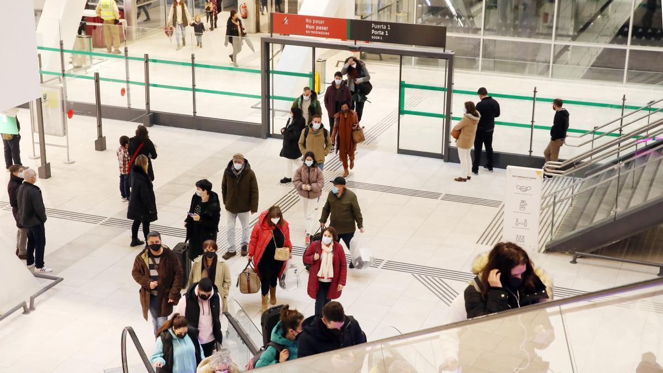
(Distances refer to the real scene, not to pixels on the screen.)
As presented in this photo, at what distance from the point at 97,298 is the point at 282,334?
13.9 feet

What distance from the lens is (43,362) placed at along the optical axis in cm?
923

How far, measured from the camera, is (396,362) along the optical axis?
5328 mm

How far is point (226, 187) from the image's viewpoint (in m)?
11.3

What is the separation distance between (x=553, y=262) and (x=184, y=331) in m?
5.87

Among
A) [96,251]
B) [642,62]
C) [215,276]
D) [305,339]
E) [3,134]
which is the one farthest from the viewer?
[642,62]

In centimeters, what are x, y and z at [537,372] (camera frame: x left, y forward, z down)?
(-115, 483, 104)

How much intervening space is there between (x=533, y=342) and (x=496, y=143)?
10.9 m

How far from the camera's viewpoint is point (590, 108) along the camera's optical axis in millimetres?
14820

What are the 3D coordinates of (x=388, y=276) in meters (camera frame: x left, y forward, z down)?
(-0.74, 11.15, 1.16)

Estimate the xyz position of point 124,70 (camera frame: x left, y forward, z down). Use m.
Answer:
(4.23, 17.59, -2.37)

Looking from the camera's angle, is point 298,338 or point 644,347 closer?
point 644,347

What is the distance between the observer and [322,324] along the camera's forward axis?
6770 millimetres

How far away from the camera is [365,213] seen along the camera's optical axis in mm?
13195

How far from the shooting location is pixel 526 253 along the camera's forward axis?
5754 mm

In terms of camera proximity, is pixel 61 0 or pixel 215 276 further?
pixel 61 0

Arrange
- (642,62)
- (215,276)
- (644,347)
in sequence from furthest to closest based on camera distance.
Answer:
(642,62) > (215,276) > (644,347)

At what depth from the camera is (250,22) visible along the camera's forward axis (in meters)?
27.0

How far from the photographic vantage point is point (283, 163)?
1558cm

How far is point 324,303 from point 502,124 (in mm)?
6909

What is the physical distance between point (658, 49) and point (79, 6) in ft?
45.4

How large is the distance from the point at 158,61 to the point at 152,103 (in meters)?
1.03

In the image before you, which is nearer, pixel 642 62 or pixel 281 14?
pixel 281 14
